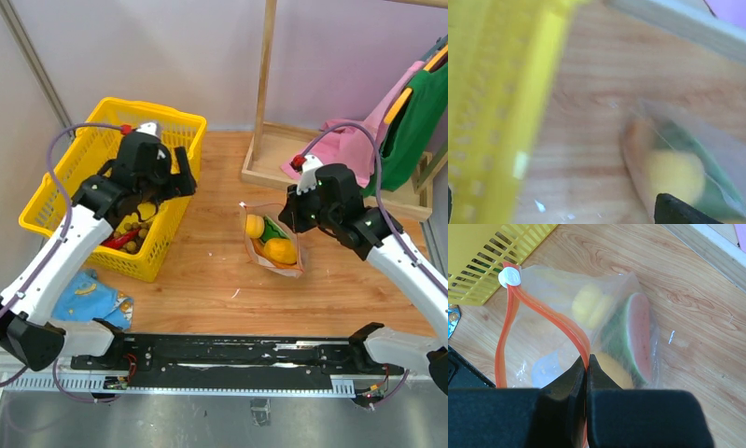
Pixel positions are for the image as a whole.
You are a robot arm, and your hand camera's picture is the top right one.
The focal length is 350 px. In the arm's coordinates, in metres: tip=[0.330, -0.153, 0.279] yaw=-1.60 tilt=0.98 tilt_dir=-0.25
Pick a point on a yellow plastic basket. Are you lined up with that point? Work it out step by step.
Yellow plastic basket: at (520, 116)
Spot straight below the gripper: (483, 184)
Error right in the image ≈ -0.008 m (measured in the arm's xy plane; from this camera angle, the point appears right of the landing spot)
Error up in the image ≈ 0.039 m
Image right, in the arm's axes = (cos(yaw), sin(yaw)) = (cos(-1.60), sin(-1.60)) = (-0.029, -1.000)
Image up, in the arm's axes = (-sin(yaw), cos(yaw)) = (1.000, -0.029)
Move = error right × image right + error up × image up = -0.008 × (-0.029, -1.000) + 0.039 × (1.000, -0.029) = (0.039, 0.007) m
Target = tip + move = (0.330, -0.153) + (0.039, 0.007) = (0.369, -0.146) m
Length of the move = √(0.039² + 0.007²) = 0.040 m
Lined up (within 0.02 m)? 0.040 ≥ 0.02, so no
